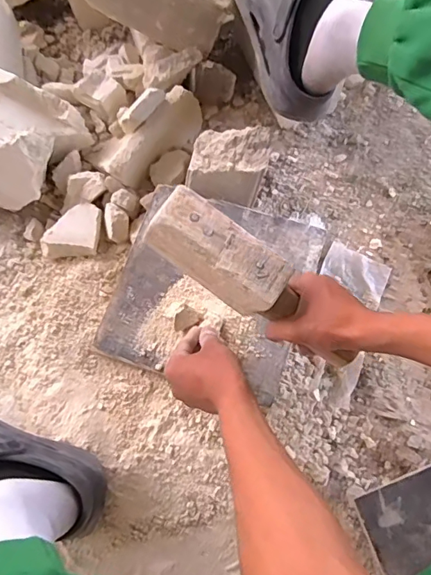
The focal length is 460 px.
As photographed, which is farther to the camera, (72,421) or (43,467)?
(72,421)

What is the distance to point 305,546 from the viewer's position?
0.916ft

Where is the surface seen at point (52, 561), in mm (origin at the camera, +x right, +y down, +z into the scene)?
(-120, 205, 350)

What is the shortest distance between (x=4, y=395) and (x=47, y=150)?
13.32 inches

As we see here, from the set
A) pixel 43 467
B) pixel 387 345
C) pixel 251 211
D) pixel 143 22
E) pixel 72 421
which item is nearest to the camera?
pixel 387 345

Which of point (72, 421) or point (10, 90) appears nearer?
point (72, 421)

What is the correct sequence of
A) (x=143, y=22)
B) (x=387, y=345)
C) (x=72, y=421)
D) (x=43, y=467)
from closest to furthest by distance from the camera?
1. (x=387, y=345)
2. (x=43, y=467)
3. (x=72, y=421)
4. (x=143, y=22)

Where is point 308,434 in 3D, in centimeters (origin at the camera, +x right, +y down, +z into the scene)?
(12.4, 19.4, 59.6)

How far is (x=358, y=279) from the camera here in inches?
25.90

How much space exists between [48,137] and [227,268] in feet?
1.300

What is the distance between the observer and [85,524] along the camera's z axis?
49.9 cm

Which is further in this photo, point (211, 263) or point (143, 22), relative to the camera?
point (143, 22)

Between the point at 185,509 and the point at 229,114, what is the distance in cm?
60.0

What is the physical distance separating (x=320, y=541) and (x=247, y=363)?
0.976 feet

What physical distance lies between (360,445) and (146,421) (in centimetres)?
28.6

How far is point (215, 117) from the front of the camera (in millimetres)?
765

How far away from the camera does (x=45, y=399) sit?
1.876 ft

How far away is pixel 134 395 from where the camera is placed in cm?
58.7

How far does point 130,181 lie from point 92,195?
0.191 ft

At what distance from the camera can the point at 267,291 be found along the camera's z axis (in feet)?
1.420

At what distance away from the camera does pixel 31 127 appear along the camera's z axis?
0.678 m

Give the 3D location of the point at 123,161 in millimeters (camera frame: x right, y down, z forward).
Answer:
(-125, -174, 661)

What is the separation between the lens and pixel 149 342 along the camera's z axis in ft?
1.942
